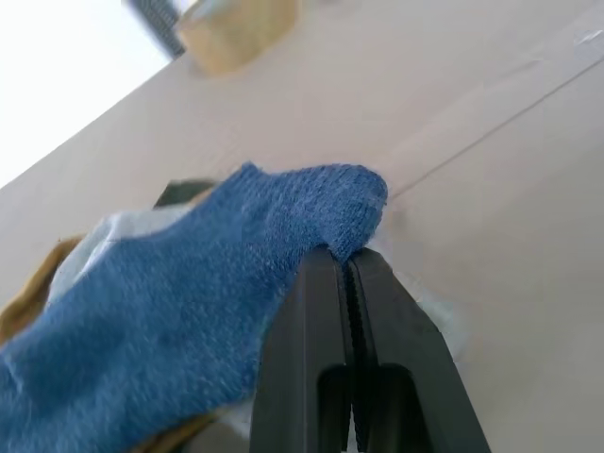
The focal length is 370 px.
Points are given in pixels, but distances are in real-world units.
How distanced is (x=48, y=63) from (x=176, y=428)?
0.667 meters

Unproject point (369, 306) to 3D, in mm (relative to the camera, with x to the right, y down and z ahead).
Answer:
(12, 15, 68)

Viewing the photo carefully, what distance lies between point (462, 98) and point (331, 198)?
10.8cm

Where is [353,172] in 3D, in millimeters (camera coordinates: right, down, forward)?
(15, -15, 106)

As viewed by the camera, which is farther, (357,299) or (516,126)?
(516,126)

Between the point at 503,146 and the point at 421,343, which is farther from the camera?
the point at 503,146

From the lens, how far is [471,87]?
0.558ft

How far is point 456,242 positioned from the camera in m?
0.123

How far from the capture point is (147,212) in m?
0.186

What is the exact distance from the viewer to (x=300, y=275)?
0.251 feet

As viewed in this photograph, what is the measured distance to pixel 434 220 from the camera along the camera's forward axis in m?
0.133

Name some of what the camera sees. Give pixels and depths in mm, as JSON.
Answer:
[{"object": "blue sock", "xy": [180, 310], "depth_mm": 130}]

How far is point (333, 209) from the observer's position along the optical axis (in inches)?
3.77

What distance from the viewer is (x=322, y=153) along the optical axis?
0.194m

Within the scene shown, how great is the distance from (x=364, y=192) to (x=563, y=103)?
0.100 metres

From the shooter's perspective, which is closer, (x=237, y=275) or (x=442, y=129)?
(x=237, y=275)

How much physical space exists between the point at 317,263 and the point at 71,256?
17.0 cm

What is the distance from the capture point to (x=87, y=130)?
474mm
